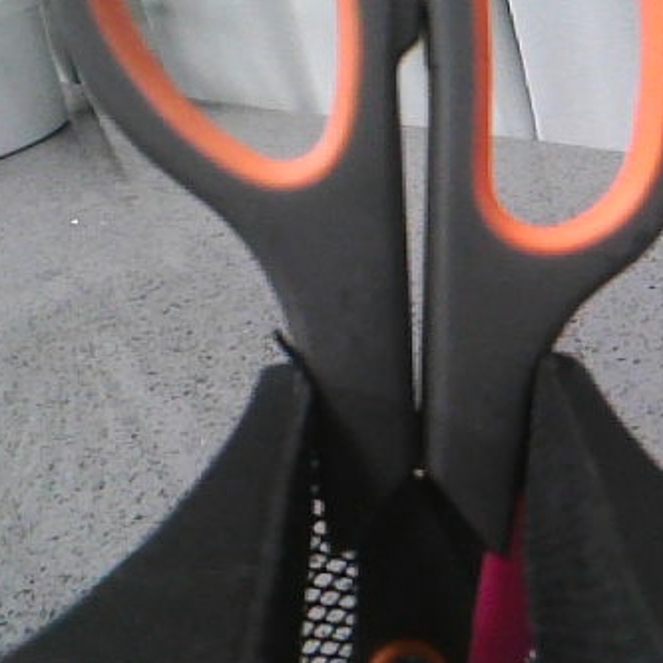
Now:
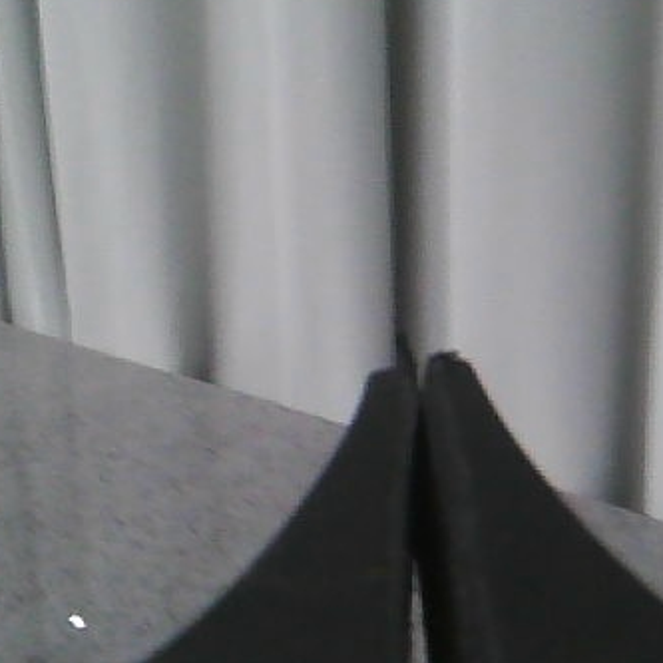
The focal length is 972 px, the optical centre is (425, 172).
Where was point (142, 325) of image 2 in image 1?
[619, 97]
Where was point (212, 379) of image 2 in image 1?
out of view
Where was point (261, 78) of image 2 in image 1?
out of view
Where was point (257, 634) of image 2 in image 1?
on the gripper
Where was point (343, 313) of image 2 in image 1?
out of view
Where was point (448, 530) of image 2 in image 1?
on the gripper
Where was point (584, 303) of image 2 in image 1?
out of view
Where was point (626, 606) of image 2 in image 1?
on the gripper
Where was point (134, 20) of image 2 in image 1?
out of view
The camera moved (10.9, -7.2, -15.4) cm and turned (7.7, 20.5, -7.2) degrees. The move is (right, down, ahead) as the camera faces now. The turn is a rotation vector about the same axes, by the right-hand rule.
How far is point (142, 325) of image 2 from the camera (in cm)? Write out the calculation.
Same point in image 1: (619, 97)
Lens distortion: small
Without the rotation = (619, 97) rotated by (-7.7, -20.5, 7.2) degrees = (267, 232)
Shift in x = 267 − 142 = 125 px
Pixels from centre = 267 − 425 = -158 px
Depth = (focal length × move right − pixels from centre × move ahead) / shift = (972 × 10.9 − (-158) × (-15.4)) / 125 = (10594.8 − 2433.2) / 125 = 8161.6 / 125 = 65.3 cm
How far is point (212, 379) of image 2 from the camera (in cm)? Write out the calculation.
Same point in image 1: out of view, so can't triangulate
Estimated depth ≈ 67.0 cm
